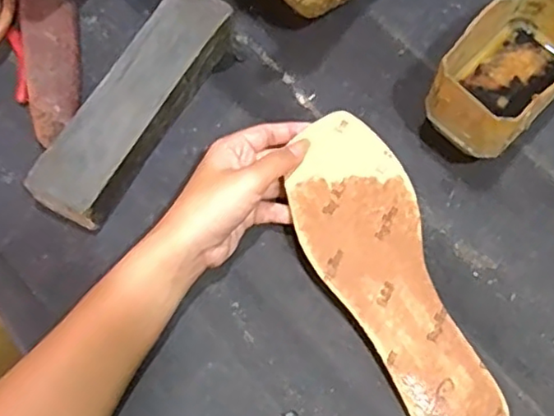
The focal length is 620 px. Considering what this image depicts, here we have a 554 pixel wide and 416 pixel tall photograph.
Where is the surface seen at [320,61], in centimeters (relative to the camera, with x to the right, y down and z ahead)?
(3.7, -12.6, 53.3)

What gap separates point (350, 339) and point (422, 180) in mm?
151

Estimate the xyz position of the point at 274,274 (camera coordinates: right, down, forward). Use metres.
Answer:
(-0.002, 0.047, 0.437)

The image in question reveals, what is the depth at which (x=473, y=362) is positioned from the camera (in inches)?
15.42

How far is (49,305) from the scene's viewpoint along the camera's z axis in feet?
1.42

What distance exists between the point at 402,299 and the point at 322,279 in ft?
0.18

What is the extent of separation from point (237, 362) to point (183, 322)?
0.04 metres

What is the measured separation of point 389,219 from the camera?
418 mm

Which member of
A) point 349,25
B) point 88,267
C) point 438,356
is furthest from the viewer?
point 349,25

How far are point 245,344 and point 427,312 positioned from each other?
124mm

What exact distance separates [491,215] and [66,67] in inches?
13.71

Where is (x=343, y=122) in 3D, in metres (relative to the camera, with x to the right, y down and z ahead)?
(0.048, -0.061, 0.445)

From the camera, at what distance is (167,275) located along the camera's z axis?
38.5 cm

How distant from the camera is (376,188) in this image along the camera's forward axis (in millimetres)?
426

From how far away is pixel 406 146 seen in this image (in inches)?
19.83

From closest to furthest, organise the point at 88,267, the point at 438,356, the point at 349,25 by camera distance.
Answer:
the point at 438,356 → the point at 88,267 → the point at 349,25

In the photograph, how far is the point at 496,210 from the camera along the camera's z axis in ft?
1.55

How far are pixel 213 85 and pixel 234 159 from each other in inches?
4.35

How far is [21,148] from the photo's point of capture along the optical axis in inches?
18.67

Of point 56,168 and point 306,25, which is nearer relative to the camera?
point 56,168

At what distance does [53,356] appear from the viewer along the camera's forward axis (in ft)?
1.21

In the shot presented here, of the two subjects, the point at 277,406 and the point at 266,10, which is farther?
the point at 266,10
